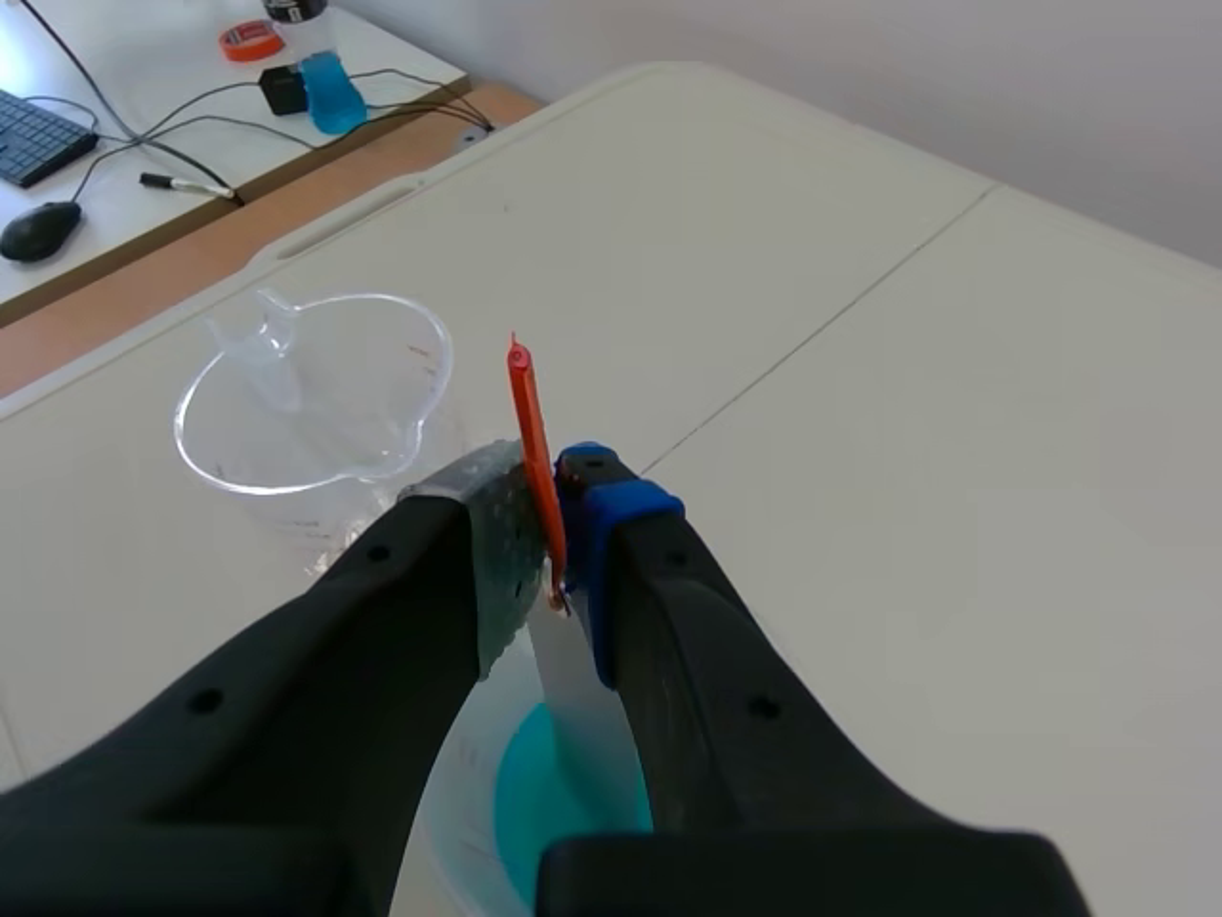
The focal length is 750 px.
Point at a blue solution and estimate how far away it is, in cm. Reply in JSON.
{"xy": [337, 106], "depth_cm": 92.0}
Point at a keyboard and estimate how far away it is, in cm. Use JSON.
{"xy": [41, 142], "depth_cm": 94.9}
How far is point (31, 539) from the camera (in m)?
0.331
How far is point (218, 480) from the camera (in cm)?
24.1
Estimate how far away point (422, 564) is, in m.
0.089
